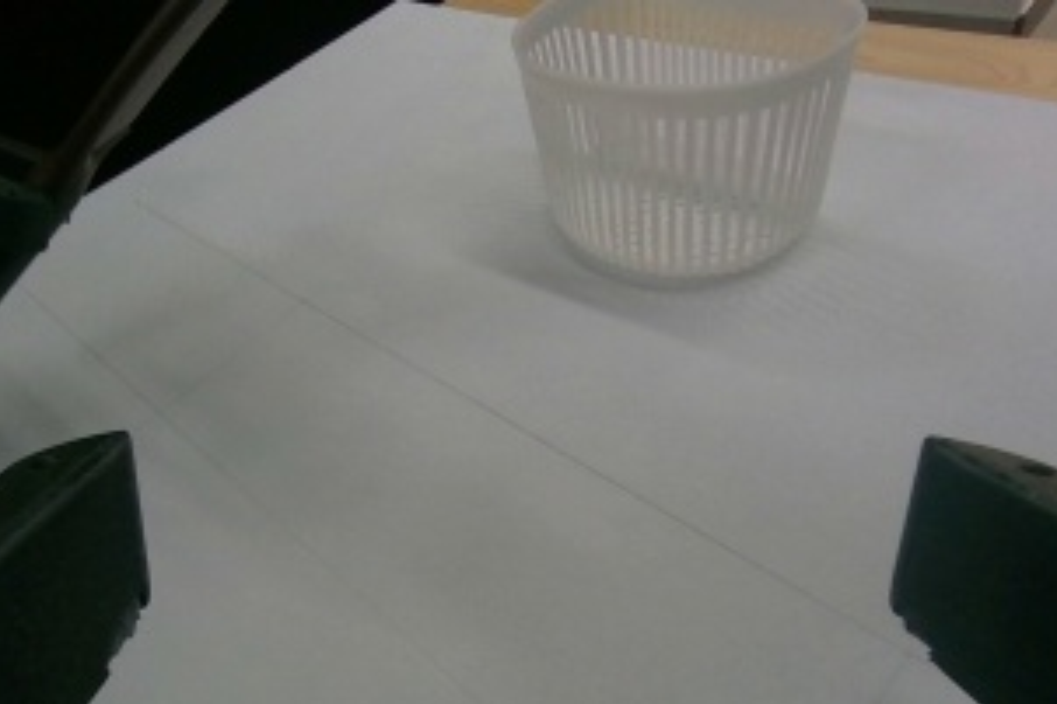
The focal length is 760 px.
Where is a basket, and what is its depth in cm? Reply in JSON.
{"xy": [722, 120], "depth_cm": 27.4}
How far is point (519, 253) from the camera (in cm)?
38.2
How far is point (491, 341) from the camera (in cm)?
34.6
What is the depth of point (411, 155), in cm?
46.9
